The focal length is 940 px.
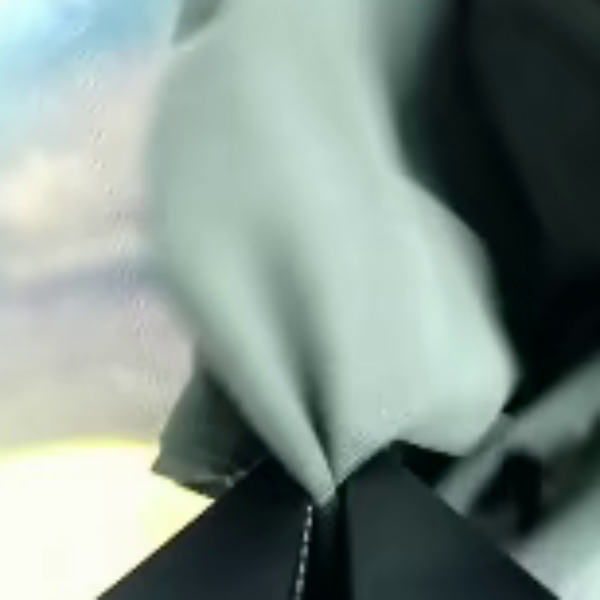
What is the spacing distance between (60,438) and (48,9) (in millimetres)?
104

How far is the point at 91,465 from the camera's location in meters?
0.241

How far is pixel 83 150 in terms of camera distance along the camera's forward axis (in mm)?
230

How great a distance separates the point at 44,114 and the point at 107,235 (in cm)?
3.2

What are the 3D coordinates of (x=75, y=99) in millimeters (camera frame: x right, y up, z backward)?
(-54, 48, -227)

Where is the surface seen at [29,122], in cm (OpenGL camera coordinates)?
(-6.4, 4.2, -22.3)

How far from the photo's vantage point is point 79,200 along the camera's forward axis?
231 mm

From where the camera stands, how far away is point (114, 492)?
0.245 metres

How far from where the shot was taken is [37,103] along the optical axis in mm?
223

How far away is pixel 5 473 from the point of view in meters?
0.232

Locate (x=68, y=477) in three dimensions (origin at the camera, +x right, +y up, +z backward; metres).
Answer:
(-0.059, -0.045, -0.239)

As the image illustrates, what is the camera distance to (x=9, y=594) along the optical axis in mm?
235

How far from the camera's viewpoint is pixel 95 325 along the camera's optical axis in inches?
9.33

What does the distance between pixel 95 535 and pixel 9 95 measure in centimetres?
11.3

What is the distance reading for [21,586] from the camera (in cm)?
23.6
